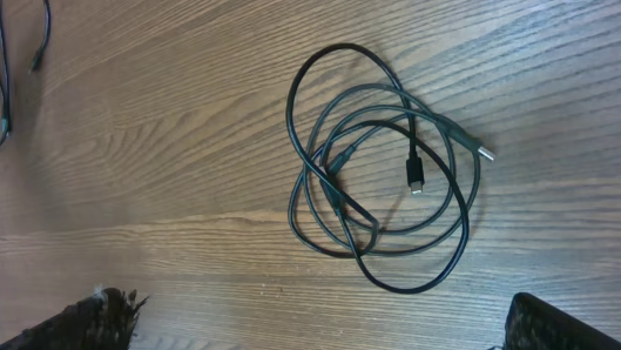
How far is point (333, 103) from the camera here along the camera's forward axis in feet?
1.111

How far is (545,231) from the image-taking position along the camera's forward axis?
0.277 metres

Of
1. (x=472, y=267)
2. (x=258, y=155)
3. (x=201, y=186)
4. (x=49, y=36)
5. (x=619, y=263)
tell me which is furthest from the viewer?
(x=49, y=36)

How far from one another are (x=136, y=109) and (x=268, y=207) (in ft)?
0.707

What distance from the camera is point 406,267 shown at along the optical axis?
338mm

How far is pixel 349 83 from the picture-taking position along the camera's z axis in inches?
13.02

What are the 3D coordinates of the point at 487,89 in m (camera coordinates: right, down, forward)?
(0.132, -0.064, 0.278)

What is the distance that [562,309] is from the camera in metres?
0.282

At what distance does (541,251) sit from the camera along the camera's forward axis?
0.923ft

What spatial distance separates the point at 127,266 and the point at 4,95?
0.347 metres

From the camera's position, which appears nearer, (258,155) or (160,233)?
(258,155)

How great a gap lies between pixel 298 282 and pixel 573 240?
250 millimetres

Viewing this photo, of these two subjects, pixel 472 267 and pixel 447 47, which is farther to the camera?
pixel 472 267

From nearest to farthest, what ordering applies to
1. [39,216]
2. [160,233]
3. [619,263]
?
[619,263] < [160,233] < [39,216]

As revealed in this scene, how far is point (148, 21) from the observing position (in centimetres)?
43.3

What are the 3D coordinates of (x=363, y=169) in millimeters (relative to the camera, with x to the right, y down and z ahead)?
(48, -5, 340)

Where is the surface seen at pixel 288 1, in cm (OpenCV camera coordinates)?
(-2.0, -15.7, 34.4)

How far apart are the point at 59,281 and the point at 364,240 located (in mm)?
564

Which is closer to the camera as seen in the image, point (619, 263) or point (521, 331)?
point (521, 331)

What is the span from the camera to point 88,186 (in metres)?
0.552

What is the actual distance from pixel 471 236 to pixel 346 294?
5.31 inches

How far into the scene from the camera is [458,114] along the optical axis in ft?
0.957

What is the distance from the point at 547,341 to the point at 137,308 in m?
0.578
